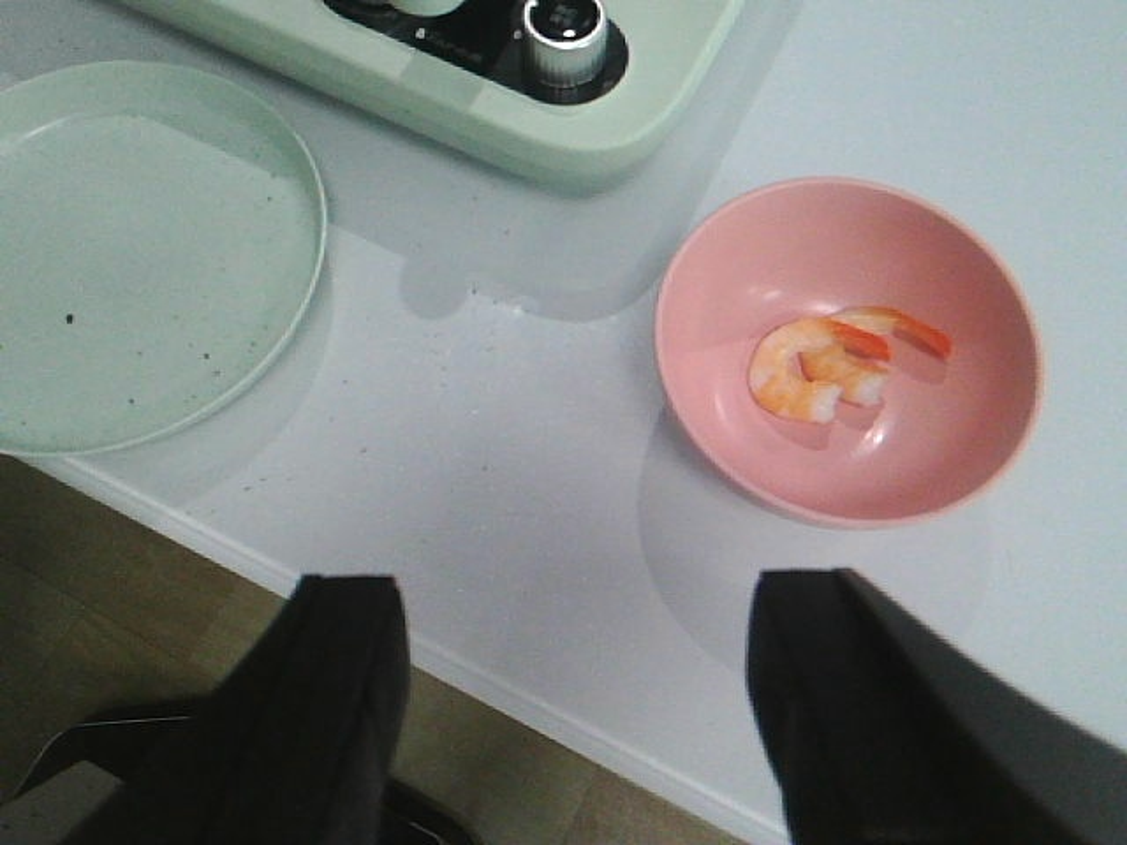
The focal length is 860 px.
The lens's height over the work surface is thirty-three centimetres.
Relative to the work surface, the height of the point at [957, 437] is three centimetres.
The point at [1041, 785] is twenty-six centimetres above the work surface.
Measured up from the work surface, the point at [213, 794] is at twenty-four centimetres.
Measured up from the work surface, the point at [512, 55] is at six centimetres.
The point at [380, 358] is zero centimetres above the work surface.
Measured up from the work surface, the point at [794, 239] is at four centimetres.
